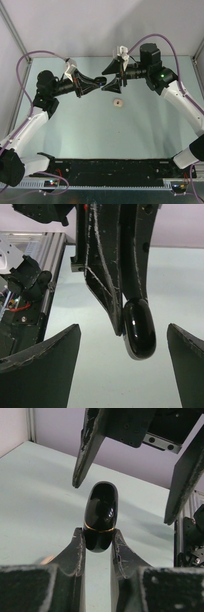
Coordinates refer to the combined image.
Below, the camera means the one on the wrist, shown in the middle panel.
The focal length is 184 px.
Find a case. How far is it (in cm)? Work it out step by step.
Location: (139, 331)
Edge pixels: (136, 298), (142, 359)
Span in the image = √((142 - 136)² + (359 - 298)²) = 61 px
Actual span ≈ 5.2 cm
Depth = focal length · actual span / span in the image = 184 · 5.2 / 61 = 15.7 cm
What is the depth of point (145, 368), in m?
0.476
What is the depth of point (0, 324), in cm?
51.9
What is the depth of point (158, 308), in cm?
57.2
